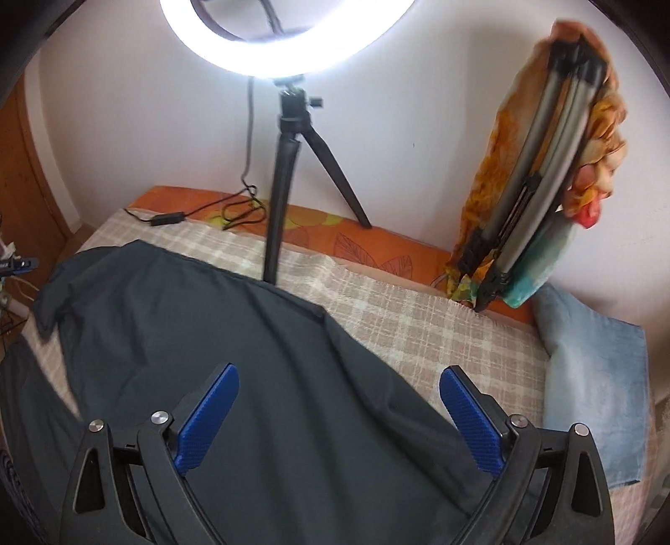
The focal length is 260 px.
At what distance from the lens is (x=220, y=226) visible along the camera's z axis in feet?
1.100

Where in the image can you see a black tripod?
(288, 168)

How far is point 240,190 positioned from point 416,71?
312mm

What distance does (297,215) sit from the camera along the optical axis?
0.361 metres

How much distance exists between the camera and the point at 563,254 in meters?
0.159

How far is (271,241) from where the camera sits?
25.2cm

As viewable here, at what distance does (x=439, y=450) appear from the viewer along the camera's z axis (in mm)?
166

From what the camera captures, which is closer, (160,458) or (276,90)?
(160,458)

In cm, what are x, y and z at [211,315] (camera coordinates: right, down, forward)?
(-12.8, 2.4, 23.8)

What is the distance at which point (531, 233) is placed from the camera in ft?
0.564

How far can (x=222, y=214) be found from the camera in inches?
13.88

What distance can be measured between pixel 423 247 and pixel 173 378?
331 mm

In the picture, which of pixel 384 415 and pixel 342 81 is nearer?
pixel 384 415

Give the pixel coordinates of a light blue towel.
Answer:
(594, 386)

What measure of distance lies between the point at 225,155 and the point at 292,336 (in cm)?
30.6

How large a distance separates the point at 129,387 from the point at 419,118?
0.403 m

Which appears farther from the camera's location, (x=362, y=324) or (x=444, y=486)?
(x=362, y=324)

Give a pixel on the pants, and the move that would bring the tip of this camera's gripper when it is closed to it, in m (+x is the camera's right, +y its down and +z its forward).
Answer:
(200,319), offset (-0.140, -0.008, 0.105)

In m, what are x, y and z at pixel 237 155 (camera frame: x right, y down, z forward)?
(-0.154, -0.203, 0.334)

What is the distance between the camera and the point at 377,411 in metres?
0.187

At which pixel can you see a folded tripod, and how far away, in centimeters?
[540,185], 14.8 centimeters
